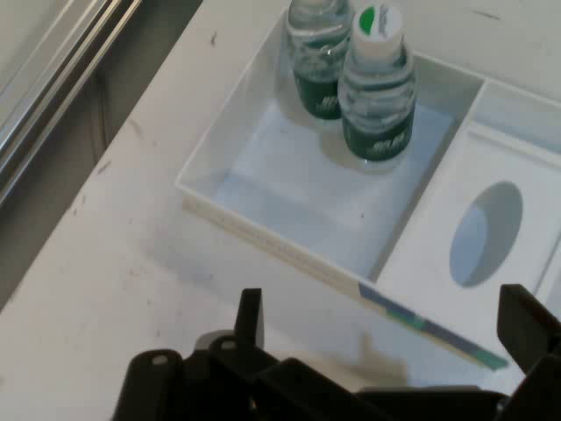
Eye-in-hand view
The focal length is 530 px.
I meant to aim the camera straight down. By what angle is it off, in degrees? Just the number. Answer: 23
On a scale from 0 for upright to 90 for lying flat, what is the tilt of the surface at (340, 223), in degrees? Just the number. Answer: 89
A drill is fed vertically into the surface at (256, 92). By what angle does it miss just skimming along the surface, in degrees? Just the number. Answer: 2
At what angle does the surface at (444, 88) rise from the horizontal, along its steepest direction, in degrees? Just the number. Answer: 90
